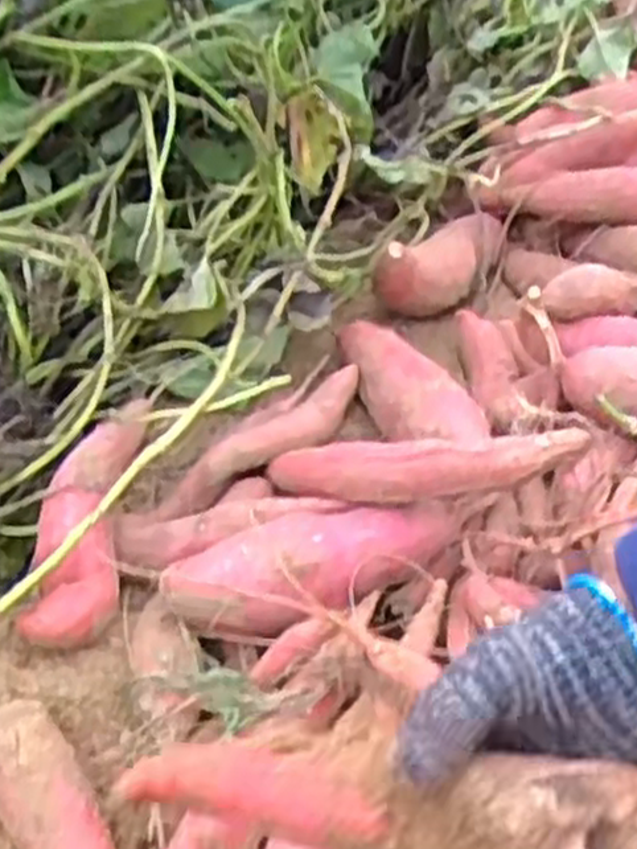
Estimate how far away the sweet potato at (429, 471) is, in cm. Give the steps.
Edges: (266, 467), (587, 447)
True span ≈ 20.4 cm
Span in the image = √((587 - 266)² + (467 - 447)²) = 322 px
Focal length ≈ 1020 px
Depth = focal length × true span / span in the image = 1020 × 20.4 / 322 = 64.6 cm
